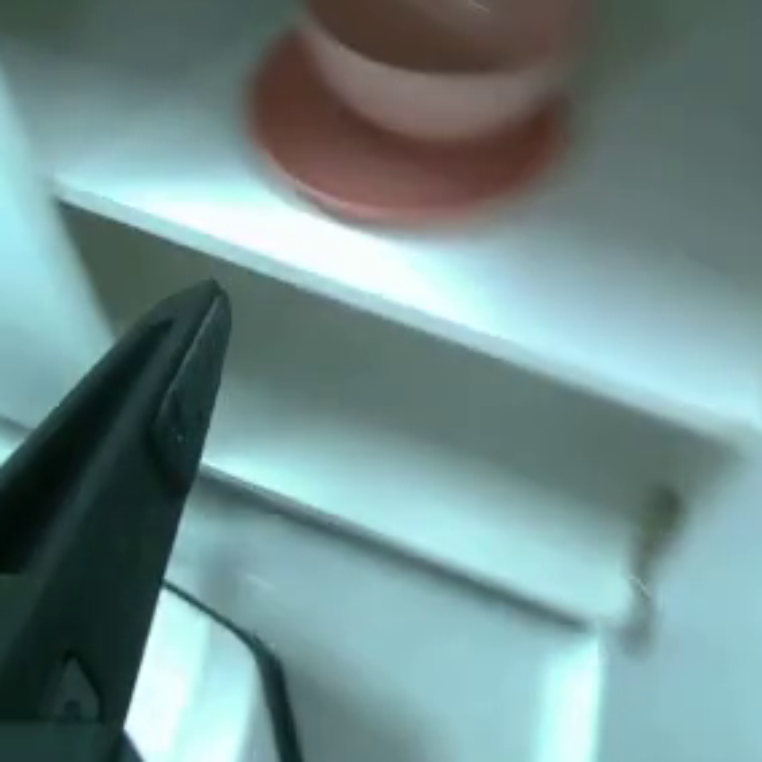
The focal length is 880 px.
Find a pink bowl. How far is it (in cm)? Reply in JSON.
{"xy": [442, 20], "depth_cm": 49.0}
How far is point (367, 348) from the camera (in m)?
0.72
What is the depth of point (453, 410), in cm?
70.2
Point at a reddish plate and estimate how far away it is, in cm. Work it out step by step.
Location: (383, 179)
Edge pixels: (251, 112), (534, 178)
Size in the image = sqrt((534 - 251)^2 + (178 - 112)^2) = 291 px
Physical size: about 15.2 cm
Depth = focal length * physical size / size in the image = 880 * 15.2 / 291 = 46.0 cm
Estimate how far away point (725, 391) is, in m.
0.42
